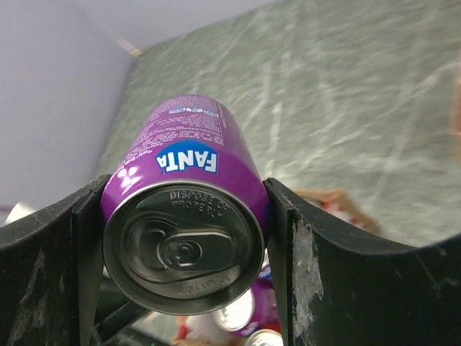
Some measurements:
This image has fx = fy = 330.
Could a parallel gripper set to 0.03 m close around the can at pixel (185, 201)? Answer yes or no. no
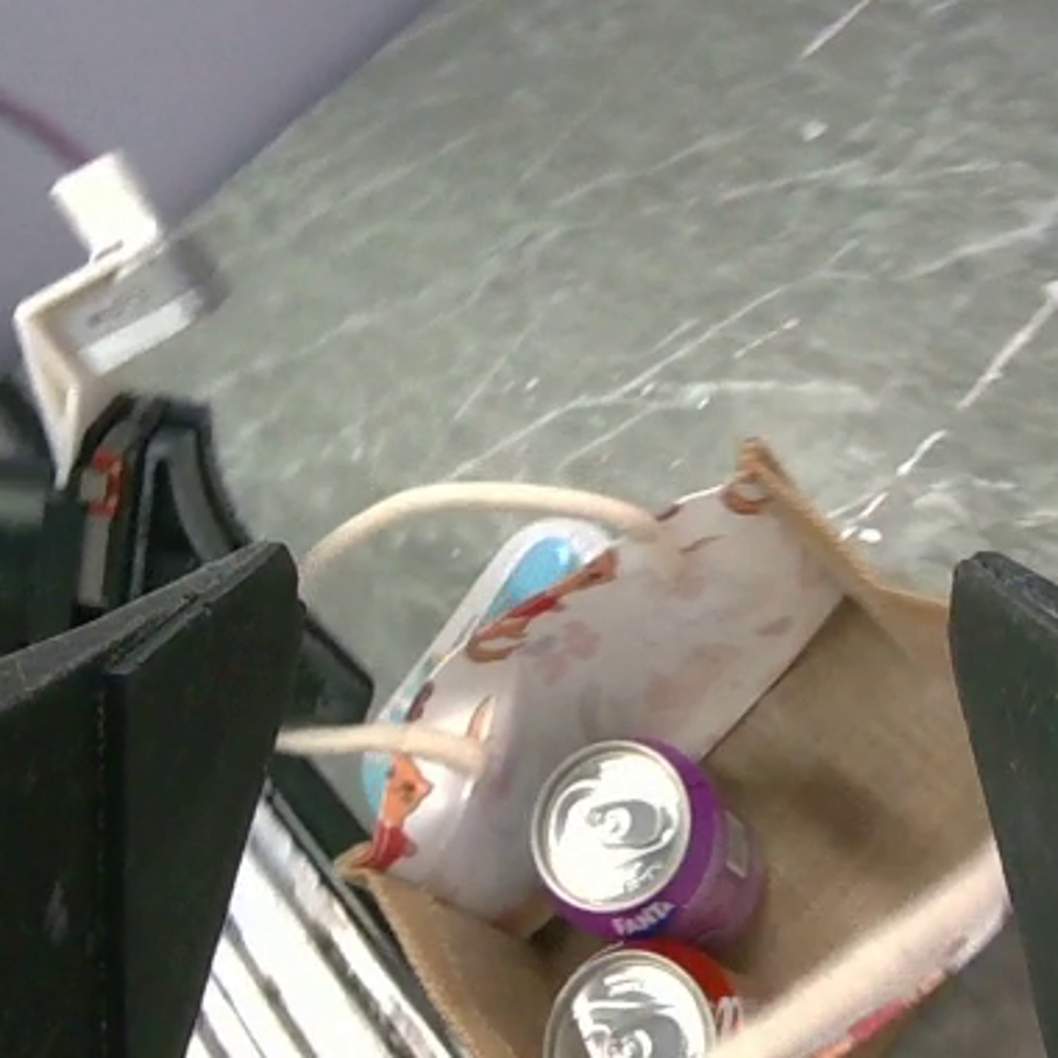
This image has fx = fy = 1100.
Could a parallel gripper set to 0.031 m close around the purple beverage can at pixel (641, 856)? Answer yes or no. no
